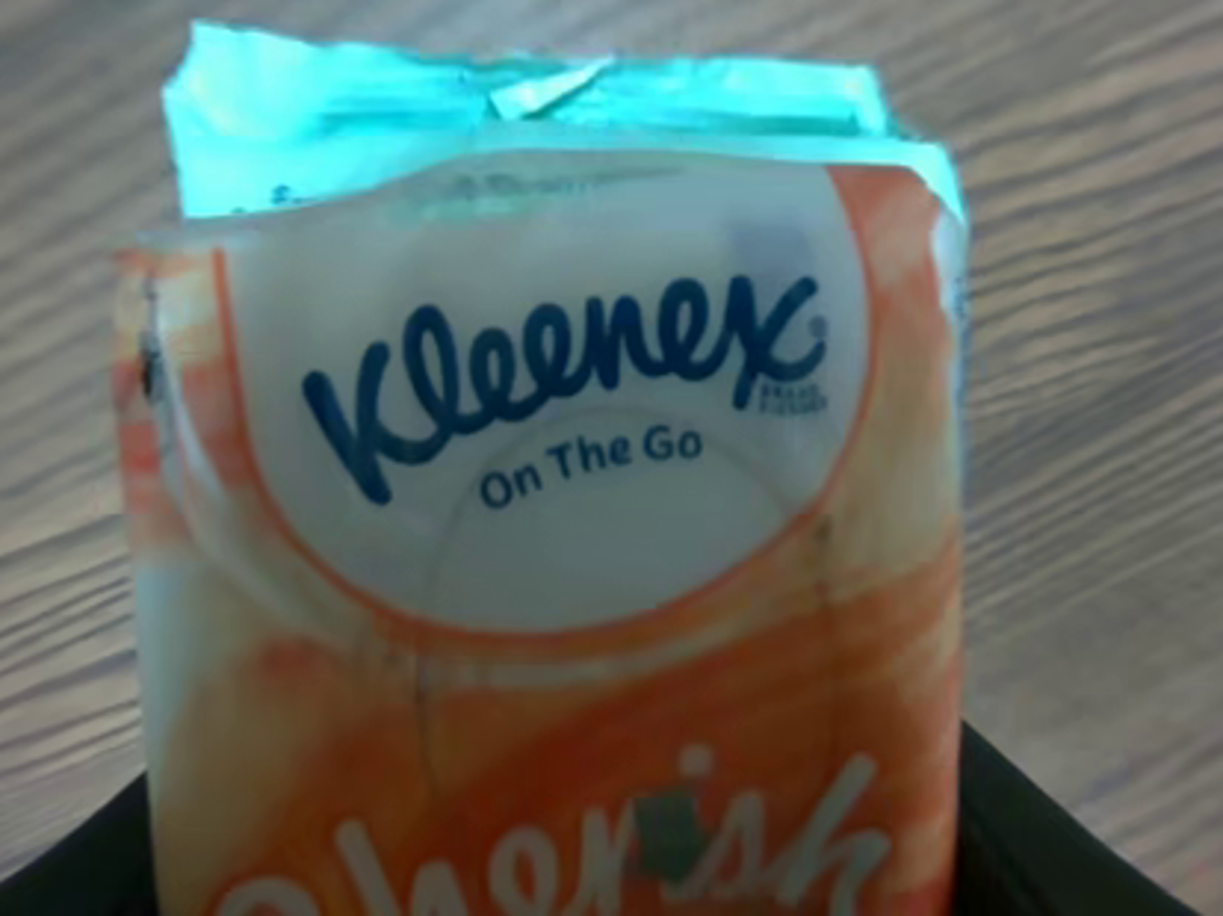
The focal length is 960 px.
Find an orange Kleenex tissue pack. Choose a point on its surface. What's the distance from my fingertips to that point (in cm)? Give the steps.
Where the fingertips would meet: at (555, 726), depth ≈ 9.5 cm
Orange Kleenex tissue pack: at (539, 344), depth ≈ 5.9 cm
Ahead = object depth − fingertip depth = 5.9 − 9.5 = -3.6 cm
Right of the fingertips ≈ -0.1 cm
Down from the fingertips ≈ -3.6 cm
Total distance = √(ahead² + right² + down²) = √((-3.6)² + (-0.1)² + (-3.6)²) = 5.1 cm
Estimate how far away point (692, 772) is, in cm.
6.1
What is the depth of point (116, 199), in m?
0.208
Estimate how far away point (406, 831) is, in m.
0.060
